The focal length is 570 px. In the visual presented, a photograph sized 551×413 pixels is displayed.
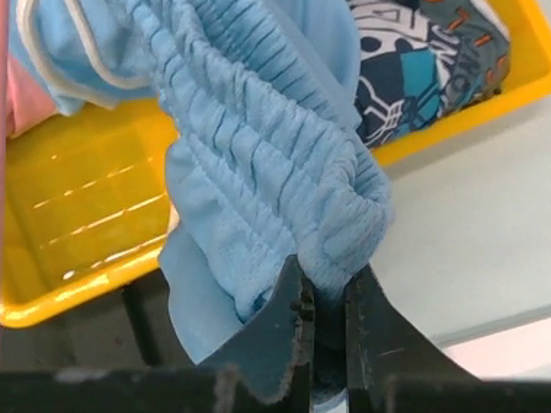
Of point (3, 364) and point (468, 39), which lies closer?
point (468, 39)

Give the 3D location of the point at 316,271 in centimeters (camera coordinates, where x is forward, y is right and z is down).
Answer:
(12.4, 0.9, 1.4)

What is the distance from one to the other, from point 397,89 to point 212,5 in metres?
0.162

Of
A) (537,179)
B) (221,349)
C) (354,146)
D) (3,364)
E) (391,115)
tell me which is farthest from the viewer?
(537,179)

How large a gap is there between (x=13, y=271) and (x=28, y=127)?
0.087m

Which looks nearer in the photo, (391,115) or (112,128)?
(391,115)

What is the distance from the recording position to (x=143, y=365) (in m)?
0.375

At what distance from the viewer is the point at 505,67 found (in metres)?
0.341

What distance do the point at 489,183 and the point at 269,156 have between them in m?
0.303

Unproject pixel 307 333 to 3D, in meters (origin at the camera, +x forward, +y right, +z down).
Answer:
(0.095, 0.006, 0.021)

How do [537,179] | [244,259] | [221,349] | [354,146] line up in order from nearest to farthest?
[221,349], [354,146], [244,259], [537,179]

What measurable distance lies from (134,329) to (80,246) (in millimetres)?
63

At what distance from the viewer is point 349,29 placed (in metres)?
0.292

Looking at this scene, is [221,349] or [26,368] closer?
[221,349]

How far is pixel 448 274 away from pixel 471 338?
4.6 centimetres

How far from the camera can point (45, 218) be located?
0.379 meters

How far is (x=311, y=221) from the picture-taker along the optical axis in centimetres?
12.5

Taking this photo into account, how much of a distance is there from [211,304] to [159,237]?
195mm

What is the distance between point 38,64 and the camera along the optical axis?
31.7cm

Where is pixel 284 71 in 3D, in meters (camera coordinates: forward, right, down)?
(0.153, 0.003, -0.036)

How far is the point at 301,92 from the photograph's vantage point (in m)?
0.152

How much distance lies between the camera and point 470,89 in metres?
0.328

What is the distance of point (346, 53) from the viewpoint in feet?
0.943
